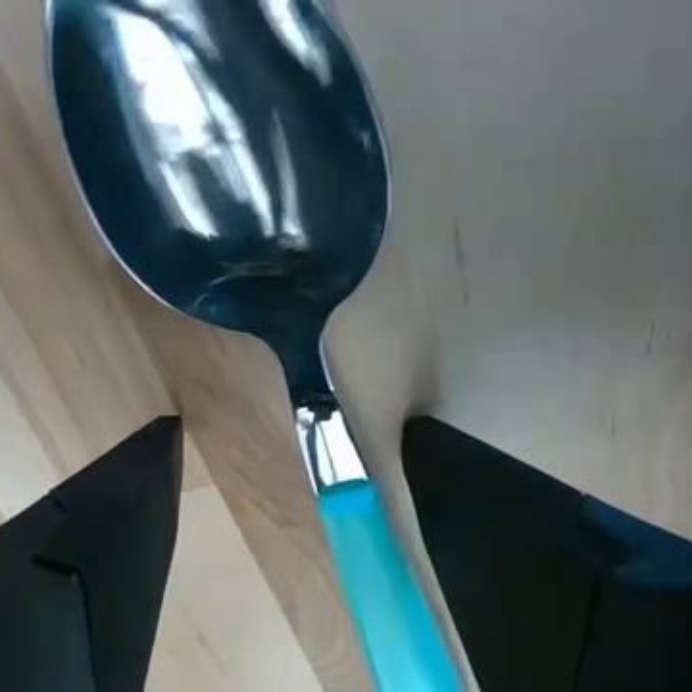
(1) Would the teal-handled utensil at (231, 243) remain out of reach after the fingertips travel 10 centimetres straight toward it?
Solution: no
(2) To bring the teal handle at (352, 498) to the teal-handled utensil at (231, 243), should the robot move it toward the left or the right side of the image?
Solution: left
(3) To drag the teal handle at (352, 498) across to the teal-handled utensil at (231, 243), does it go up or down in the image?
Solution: up
